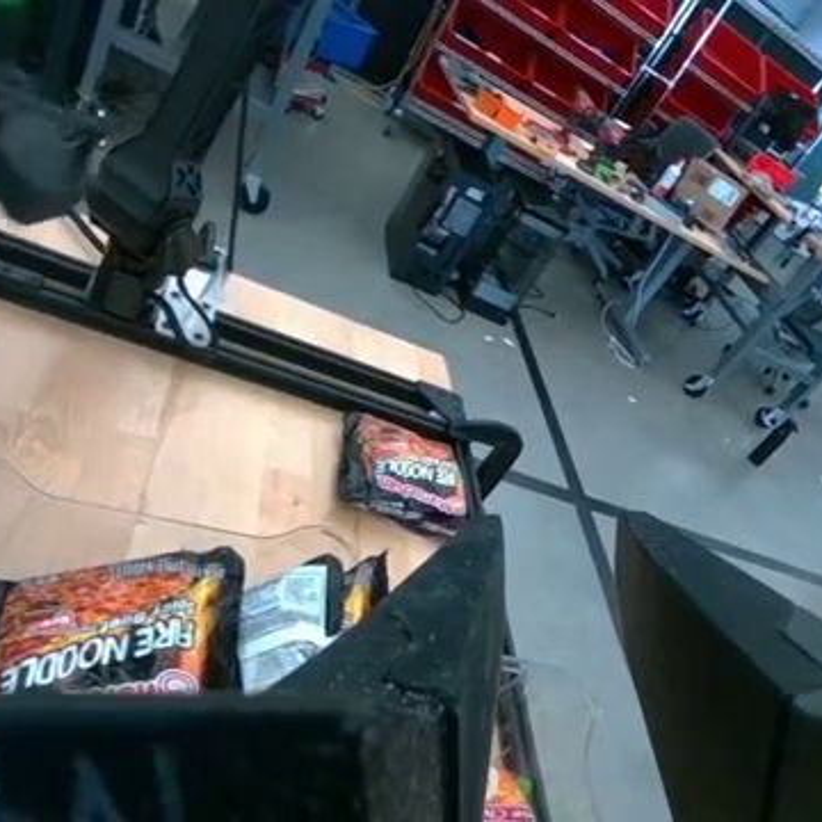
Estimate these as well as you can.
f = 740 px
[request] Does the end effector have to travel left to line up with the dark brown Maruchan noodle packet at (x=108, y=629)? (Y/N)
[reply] Y
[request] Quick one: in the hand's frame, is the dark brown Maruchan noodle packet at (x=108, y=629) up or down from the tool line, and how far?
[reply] That's 20.7 cm down, gripper frame.
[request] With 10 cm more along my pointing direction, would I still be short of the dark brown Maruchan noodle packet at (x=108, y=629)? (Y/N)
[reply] Y
